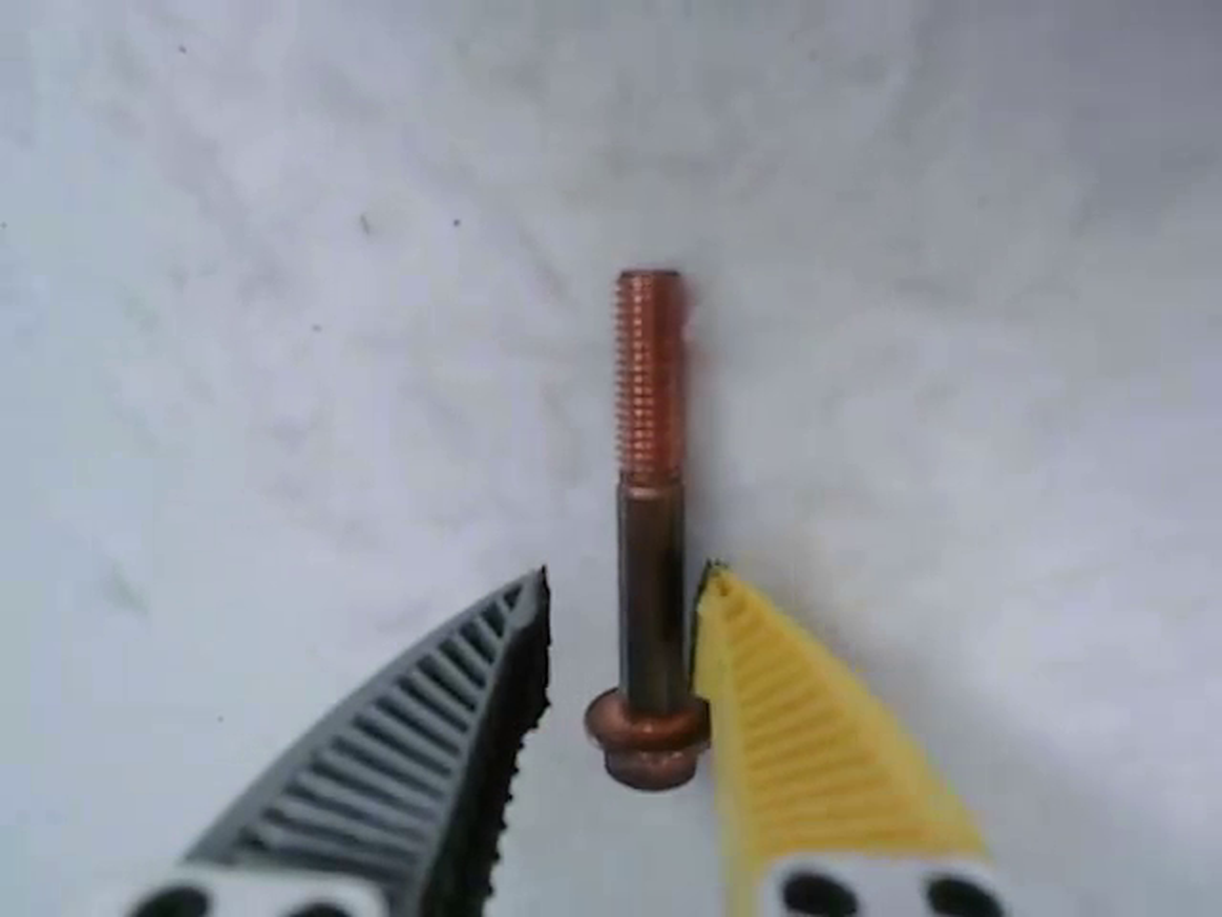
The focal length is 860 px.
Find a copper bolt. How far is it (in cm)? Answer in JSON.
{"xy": [650, 518], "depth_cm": 12.4}
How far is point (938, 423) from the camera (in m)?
0.11
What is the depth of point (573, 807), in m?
0.16
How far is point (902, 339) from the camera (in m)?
0.11
